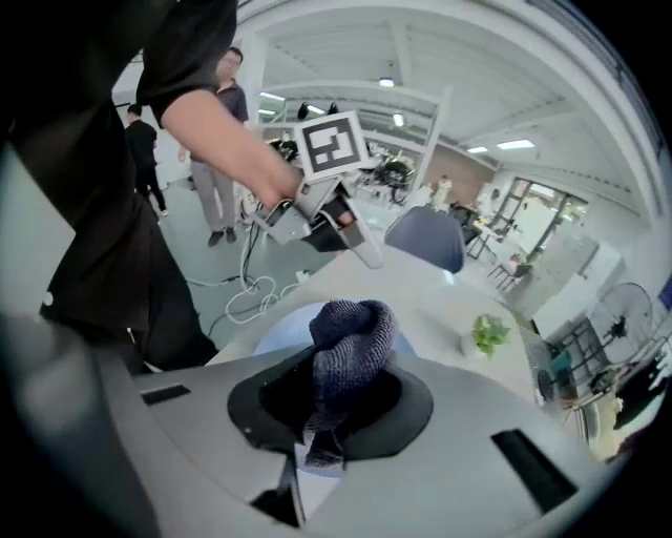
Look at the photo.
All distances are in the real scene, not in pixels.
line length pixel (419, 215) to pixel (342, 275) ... 63.1 centimetres
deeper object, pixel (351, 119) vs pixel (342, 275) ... Pixel (342, 275)
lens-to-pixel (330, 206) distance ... 17.3 centimetres
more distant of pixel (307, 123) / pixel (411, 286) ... Pixel (411, 286)
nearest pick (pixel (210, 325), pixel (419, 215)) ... Pixel (419, 215)
